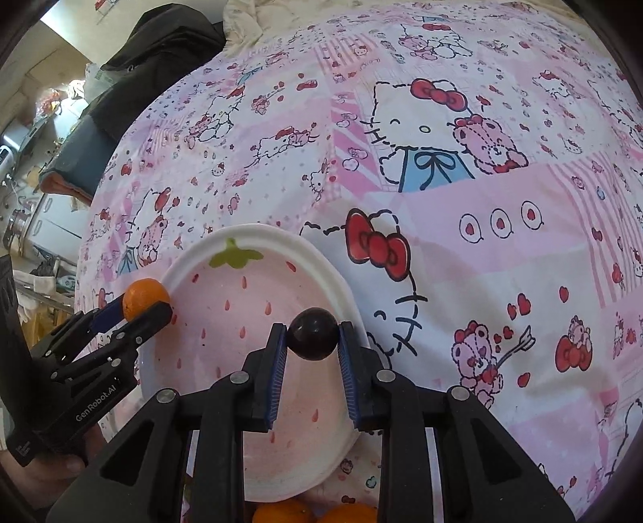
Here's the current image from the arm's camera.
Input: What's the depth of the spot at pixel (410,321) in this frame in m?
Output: About 0.12 meters
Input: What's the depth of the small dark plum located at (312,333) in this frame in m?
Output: About 0.11 meters
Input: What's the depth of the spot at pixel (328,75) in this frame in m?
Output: About 0.23 meters
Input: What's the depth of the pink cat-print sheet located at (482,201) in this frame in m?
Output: About 0.12 meters
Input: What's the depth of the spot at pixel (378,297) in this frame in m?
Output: About 0.13 meters
